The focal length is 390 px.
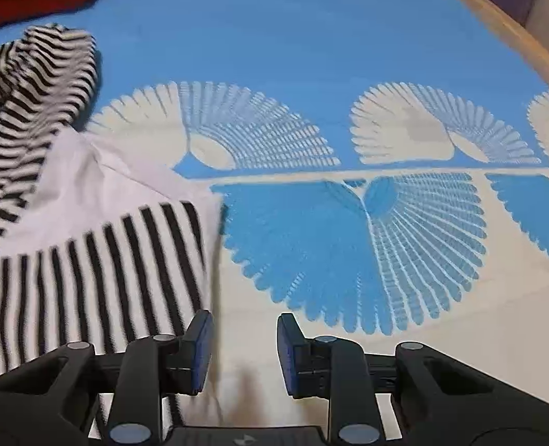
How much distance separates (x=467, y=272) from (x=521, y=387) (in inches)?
4.49

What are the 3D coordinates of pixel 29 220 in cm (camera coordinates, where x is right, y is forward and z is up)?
(-21.2, 29.1, 0.3)

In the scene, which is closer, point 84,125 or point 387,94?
point 84,125

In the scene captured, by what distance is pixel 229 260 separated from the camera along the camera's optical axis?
298 millimetres

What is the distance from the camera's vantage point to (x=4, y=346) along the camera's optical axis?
219 mm

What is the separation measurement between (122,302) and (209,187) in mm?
134

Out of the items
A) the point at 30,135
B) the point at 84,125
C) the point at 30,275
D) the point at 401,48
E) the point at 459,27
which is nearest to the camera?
the point at 30,275

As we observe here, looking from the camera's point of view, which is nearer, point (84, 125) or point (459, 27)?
point (84, 125)

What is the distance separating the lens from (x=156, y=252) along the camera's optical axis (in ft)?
0.880

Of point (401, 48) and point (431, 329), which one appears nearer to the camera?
point (431, 329)

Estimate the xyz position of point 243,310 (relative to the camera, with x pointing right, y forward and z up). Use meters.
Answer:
(-0.022, 0.275, -0.063)

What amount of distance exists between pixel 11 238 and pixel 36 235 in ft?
0.082

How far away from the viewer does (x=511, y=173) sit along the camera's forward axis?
0.404 m

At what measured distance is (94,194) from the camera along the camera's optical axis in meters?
0.316

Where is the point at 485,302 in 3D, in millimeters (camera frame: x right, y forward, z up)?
(184, 297, -68)

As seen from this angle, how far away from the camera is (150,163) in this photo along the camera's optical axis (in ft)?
1.142

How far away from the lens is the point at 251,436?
5.6 centimetres

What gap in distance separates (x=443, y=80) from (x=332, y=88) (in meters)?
0.192

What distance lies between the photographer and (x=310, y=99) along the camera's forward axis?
43.2 centimetres

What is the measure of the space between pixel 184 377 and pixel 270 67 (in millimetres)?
445

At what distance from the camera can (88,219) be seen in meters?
0.293

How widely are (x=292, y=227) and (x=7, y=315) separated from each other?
0.238m

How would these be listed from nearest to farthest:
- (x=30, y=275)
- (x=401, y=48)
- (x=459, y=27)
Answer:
(x=30, y=275) → (x=401, y=48) → (x=459, y=27)
